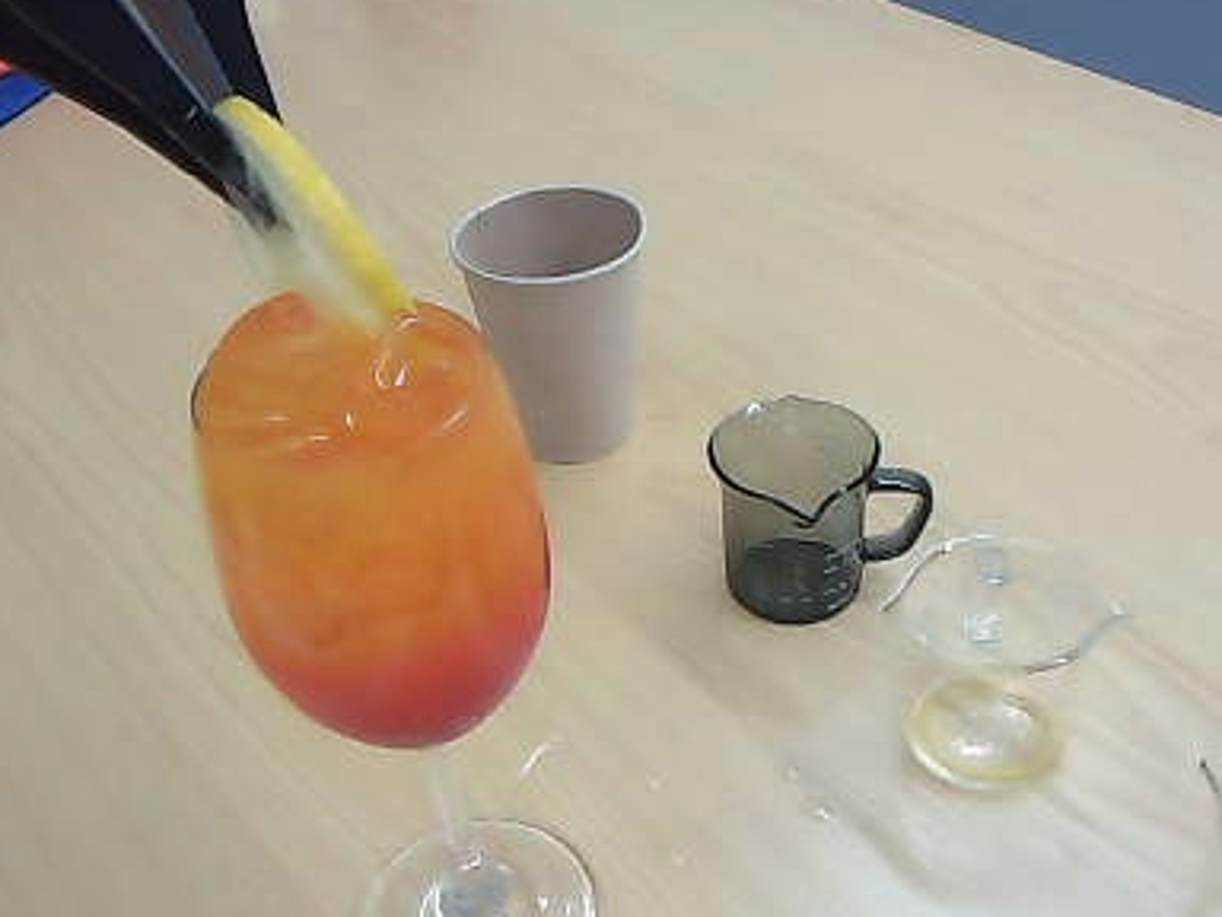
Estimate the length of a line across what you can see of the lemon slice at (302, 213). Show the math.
Actual size ≈ 5.6 cm
Edge pixels: (221, 102), (377, 315)
Apparent size = √((377 - 221)² + (315 - 102)²) = 264 px
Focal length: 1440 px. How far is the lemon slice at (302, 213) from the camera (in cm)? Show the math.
Distance from the camera = focal length × actual size / apparent size = 1440 × 5.6 / 264 = 30.5 cm
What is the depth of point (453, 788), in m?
0.485
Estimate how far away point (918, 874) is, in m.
0.442
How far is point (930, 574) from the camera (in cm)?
53.7
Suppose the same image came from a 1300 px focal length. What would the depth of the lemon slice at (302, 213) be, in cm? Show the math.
Distance from the camera = focal length × actual size / apparent size = 1300 × 5.6 / 264 = 27.6 cm
